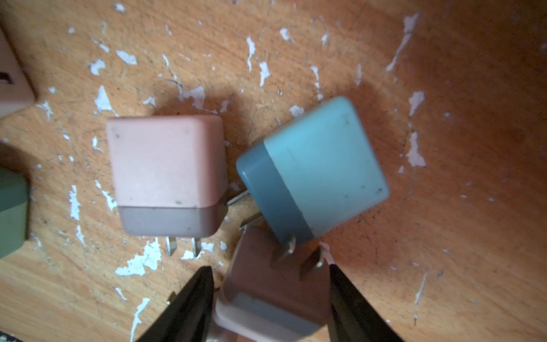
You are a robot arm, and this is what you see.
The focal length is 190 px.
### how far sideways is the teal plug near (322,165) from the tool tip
Right: 1.9 cm

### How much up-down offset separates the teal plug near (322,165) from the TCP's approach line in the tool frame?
Up: 5.8 cm

